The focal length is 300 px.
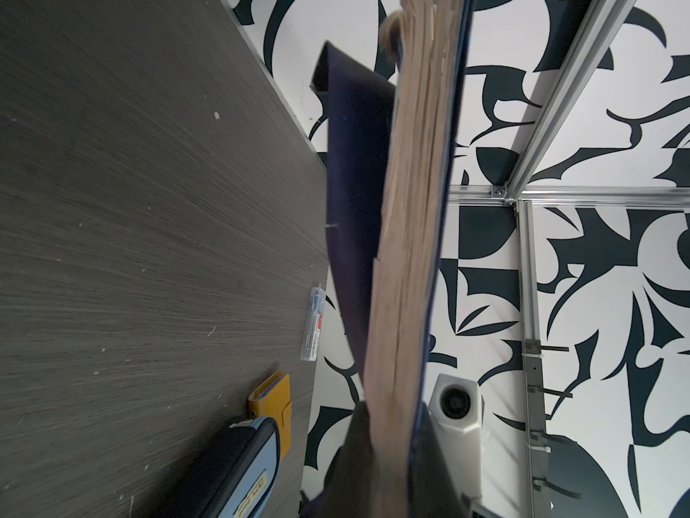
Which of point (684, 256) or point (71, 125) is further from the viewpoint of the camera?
point (684, 256)

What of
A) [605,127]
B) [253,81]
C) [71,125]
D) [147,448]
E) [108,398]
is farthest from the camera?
[605,127]

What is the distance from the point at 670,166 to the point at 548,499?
633mm

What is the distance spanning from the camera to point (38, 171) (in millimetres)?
197

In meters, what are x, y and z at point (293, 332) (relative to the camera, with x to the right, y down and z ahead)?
(-0.081, 0.116, 0.527)

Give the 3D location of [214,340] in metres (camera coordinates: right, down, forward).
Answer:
(-0.135, 0.080, 0.343)

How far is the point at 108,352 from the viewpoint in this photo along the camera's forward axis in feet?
0.793

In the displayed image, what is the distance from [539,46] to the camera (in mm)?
344

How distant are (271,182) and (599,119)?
0.525 m

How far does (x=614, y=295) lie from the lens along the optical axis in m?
0.562

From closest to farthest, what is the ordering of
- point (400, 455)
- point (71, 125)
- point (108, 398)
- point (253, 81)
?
point (400, 455) → point (71, 125) → point (108, 398) → point (253, 81)

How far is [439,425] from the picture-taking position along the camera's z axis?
0.207m

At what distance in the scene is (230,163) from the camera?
352 millimetres

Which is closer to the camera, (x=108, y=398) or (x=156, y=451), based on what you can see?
(x=108, y=398)

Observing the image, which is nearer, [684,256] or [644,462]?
[644,462]

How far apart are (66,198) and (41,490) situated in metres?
0.165

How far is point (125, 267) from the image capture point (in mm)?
249

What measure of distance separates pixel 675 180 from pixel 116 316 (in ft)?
3.019

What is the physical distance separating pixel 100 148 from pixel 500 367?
678mm

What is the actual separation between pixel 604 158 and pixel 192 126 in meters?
0.673

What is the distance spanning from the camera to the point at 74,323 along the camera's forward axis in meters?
0.220

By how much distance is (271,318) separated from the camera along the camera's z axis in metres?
0.453

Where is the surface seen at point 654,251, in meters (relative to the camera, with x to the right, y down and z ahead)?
(0.672, -0.015, 0.558)
